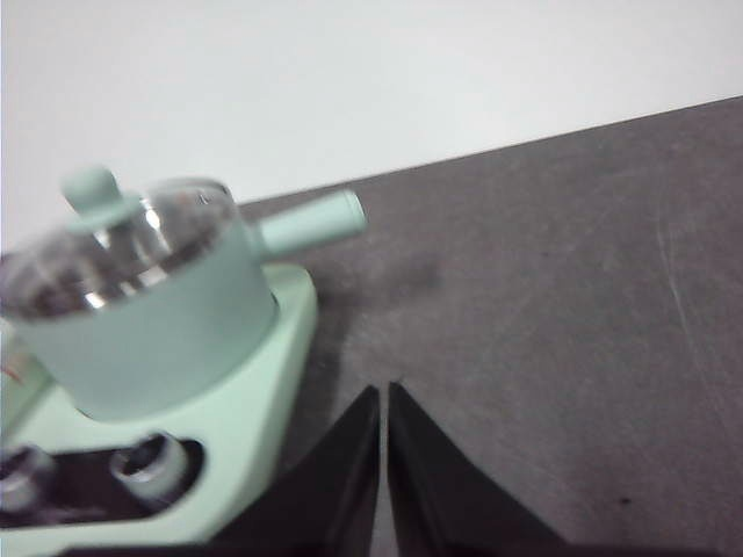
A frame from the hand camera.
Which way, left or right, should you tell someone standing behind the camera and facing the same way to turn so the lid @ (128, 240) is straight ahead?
Left.
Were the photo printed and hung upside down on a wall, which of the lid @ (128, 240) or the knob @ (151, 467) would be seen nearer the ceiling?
The knob.
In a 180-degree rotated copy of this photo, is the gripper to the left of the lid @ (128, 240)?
Yes.
